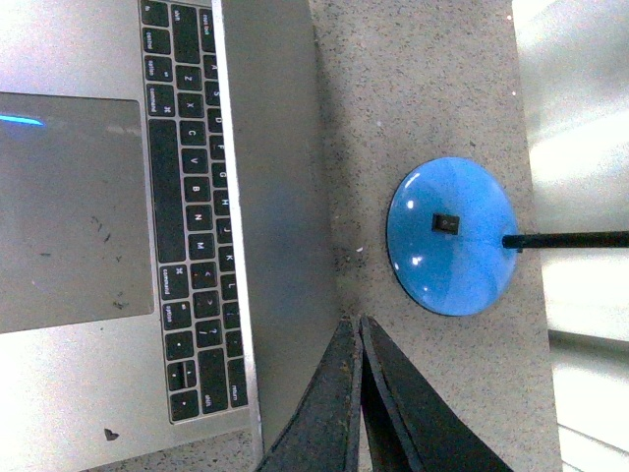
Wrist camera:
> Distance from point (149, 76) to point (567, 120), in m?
0.388 meters
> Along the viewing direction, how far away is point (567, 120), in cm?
39.1 centimeters
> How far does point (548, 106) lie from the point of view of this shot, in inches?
16.4 inches
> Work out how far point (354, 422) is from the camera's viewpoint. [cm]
6.5 centimeters
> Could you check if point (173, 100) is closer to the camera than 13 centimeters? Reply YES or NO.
NO
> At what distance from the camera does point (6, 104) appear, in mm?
225 millimeters
